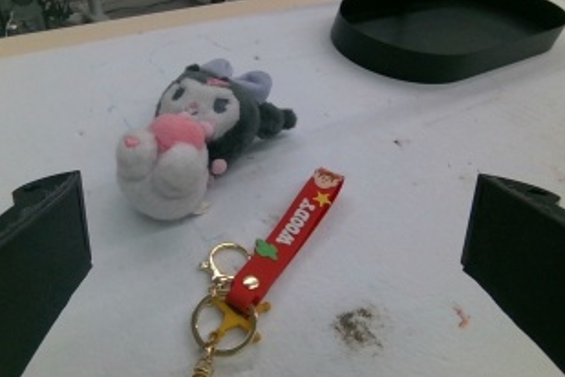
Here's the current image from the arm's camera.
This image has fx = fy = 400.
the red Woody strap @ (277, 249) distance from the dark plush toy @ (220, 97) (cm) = 9
